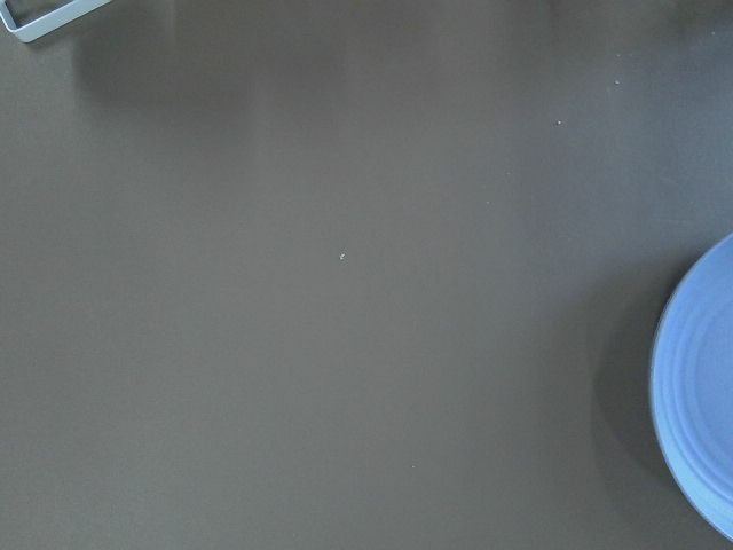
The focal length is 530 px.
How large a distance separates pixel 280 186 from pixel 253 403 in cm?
14.7

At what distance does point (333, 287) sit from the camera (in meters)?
0.36

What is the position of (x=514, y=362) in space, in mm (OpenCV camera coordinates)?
(100, 57, 358)

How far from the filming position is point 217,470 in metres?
0.35

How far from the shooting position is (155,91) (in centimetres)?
36.2

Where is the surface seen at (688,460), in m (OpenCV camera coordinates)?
(0.210, 0.119, 0.344)

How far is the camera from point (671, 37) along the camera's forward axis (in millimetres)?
370

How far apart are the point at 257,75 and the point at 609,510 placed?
37.8 centimetres

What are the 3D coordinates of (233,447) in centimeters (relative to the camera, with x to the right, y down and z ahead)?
(-8.8, 11.3, 35.2)

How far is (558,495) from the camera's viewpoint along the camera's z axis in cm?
35.4

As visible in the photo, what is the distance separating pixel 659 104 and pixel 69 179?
1.337 feet

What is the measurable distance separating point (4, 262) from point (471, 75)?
341 mm

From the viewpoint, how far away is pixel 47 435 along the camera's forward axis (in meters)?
0.35

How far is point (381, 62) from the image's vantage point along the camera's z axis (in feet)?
1.20

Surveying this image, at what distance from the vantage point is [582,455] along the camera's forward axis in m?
0.36

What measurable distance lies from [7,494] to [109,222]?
0.19 meters

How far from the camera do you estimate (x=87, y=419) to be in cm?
35.1

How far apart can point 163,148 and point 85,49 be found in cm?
8.8
